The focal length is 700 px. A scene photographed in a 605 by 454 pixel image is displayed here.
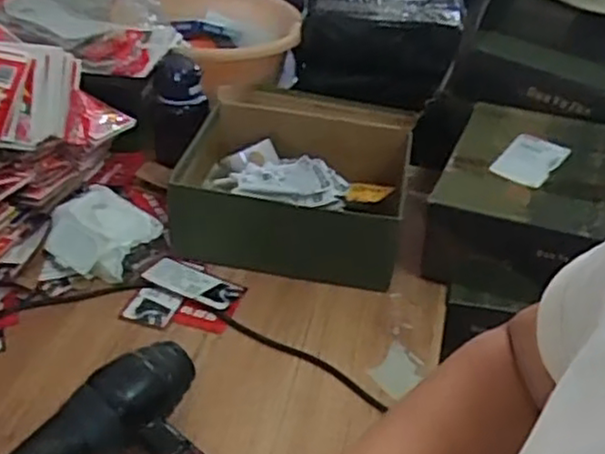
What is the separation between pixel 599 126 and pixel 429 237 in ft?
1.316

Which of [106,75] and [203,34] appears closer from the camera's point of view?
[106,75]

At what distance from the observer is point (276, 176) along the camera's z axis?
3.185 ft

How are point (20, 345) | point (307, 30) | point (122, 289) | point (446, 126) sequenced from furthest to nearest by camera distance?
point (307, 30)
point (446, 126)
point (122, 289)
point (20, 345)

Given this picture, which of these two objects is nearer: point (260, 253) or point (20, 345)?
point (20, 345)

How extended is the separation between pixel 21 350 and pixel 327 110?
0.739 m

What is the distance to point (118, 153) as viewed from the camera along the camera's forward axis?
1181mm

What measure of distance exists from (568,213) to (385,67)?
0.736 meters

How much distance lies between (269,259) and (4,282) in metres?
0.345

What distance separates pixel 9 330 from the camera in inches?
34.91

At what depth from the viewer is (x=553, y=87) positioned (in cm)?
110.5

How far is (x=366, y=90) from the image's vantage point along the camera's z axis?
5.152ft

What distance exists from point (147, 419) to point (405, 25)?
107.6cm

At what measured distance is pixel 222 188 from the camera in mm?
964

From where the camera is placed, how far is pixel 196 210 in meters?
0.920

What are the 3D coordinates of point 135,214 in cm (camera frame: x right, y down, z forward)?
(-23.1, -1.7, 97.1)

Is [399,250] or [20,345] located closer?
[20,345]

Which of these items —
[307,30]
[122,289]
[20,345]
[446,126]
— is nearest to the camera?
[20,345]

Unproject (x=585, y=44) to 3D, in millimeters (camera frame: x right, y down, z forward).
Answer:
(439, -283, 1086)

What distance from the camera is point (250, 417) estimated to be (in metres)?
0.802

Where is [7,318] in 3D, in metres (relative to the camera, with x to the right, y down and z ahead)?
(-0.379, 0.118, 0.903)

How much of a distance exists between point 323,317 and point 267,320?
0.245ft

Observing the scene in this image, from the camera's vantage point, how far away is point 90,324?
0.904 metres
